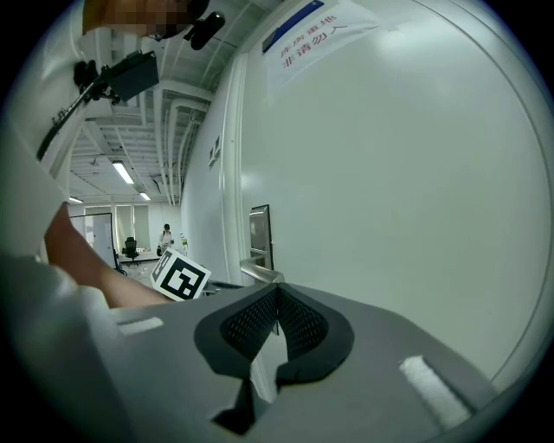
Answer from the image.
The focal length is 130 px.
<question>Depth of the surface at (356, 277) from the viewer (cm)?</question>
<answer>14.8 cm from the camera.</answer>
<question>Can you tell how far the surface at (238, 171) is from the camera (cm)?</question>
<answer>37.3 cm or so.</answer>
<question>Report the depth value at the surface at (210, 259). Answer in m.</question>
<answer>0.705 m, roughly.</answer>
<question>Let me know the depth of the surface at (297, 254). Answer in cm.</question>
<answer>It's 22.5 cm away.</answer>
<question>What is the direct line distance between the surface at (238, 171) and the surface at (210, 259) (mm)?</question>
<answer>It comes to 575 mm.</answer>
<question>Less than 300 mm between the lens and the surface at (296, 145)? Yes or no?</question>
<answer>Yes</answer>
